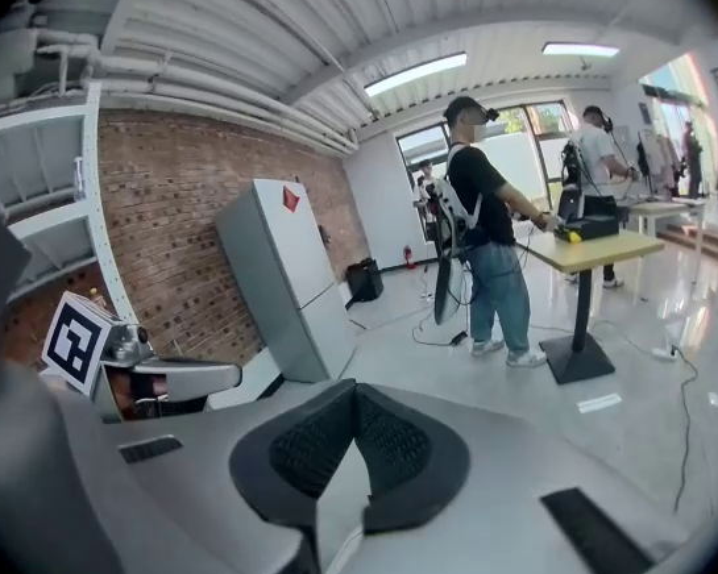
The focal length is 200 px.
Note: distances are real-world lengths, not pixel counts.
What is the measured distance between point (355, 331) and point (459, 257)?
144.1 cm

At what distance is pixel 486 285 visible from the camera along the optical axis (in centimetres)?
94.4

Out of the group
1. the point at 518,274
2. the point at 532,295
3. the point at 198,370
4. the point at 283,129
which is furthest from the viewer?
the point at 283,129

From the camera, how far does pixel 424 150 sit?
3.181 meters

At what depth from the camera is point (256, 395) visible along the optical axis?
1.379 metres

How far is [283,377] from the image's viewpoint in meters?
1.622

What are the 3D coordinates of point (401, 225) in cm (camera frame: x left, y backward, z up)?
(-80.7, -368.2, 117.8)

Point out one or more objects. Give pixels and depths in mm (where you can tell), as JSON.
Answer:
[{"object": "brick wall", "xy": [167, 241]}, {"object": "grey cabinet", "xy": [286, 281], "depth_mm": 1167}, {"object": "table", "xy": [588, 246]}]

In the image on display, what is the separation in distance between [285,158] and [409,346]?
8.115ft

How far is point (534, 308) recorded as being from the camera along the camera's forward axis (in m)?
1.373

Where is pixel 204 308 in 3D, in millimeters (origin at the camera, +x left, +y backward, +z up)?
(1057, -1169, -150)

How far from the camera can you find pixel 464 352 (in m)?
1.290

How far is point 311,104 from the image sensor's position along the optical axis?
199.6 centimetres

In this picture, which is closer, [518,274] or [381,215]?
[518,274]

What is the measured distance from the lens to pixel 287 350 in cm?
142.6

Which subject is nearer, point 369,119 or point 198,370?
point 198,370

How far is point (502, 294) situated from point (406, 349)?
891 mm

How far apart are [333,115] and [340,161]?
1.012 m
